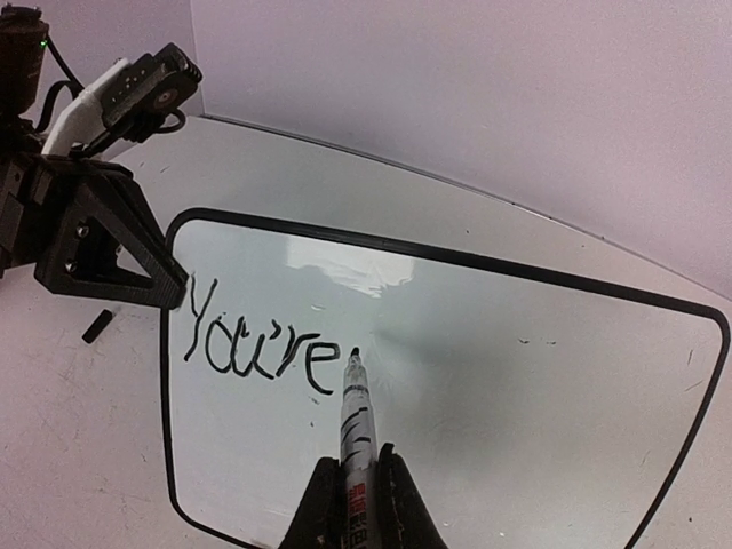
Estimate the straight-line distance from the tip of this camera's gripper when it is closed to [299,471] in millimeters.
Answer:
112

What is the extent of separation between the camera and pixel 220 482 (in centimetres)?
20.2

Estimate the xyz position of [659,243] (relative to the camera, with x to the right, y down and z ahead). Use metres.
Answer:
(0.462, -0.052, 0.482)

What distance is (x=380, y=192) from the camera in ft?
1.810

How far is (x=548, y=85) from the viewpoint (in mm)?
447

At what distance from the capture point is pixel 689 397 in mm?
140

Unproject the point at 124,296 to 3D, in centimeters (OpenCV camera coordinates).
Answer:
(-12.1, 1.0, 17.9)

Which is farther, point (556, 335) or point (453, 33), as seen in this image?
point (453, 33)

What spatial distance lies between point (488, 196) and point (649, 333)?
1.648 feet

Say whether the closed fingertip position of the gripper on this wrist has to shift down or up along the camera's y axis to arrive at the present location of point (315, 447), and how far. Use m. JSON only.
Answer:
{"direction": "down", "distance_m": 0.034}

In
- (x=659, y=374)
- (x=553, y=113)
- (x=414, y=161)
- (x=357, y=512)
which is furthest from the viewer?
(x=414, y=161)

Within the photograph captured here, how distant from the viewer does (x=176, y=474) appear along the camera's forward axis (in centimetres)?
20.8

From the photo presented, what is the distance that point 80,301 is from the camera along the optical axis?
1.258 feet

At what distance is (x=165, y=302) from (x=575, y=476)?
22.5 centimetres

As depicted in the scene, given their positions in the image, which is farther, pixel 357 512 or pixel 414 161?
pixel 414 161

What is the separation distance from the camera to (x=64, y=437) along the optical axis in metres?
0.268

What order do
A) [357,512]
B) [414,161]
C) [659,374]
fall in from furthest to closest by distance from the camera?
[414,161], [659,374], [357,512]

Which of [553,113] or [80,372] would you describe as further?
[553,113]

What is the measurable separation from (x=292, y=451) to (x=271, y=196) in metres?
0.416

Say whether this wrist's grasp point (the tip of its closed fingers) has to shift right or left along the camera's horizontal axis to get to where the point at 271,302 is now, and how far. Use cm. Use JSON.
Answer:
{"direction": "left", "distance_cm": 4.1}

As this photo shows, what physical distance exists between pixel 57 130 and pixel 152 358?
0.244m

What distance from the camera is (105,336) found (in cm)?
35.2

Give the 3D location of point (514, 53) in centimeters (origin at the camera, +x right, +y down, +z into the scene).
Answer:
(21.1, -30.2, 44.5)

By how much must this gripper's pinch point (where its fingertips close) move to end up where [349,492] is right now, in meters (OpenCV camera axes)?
(-0.004, -0.006, -0.019)

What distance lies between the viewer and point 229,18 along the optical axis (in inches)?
24.86

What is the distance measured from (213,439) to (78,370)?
0.236 metres

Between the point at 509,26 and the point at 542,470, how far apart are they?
0.512 meters
